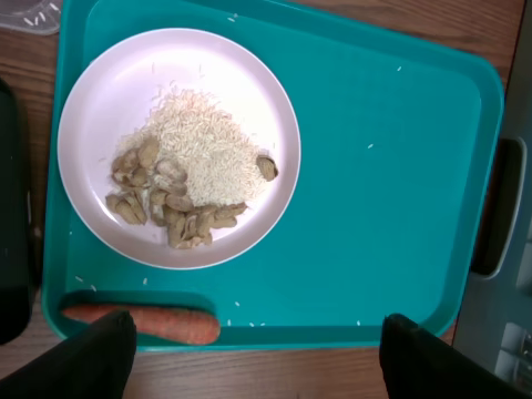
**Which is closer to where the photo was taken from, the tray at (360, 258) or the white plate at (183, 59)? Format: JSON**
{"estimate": "white plate"}

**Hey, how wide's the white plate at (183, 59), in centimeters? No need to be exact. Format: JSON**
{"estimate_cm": 18}

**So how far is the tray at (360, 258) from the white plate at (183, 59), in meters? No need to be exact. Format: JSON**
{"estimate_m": 0.25}

